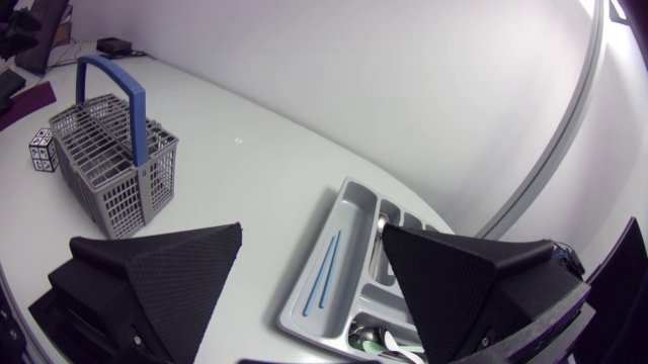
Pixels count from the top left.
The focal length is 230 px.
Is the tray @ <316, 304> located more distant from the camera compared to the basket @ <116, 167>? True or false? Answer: True.
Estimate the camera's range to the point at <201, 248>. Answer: Around 6.7 cm.
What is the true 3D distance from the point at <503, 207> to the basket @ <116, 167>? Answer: Around 89.0 cm.
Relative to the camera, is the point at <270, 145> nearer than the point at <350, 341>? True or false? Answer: False.
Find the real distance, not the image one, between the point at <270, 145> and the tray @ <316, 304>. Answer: Around 42.3 cm.
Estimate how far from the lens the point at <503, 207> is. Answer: Around 52.8 cm.
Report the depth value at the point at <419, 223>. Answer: Around 49.2 cm.
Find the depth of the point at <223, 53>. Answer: Around 73.5 cm.
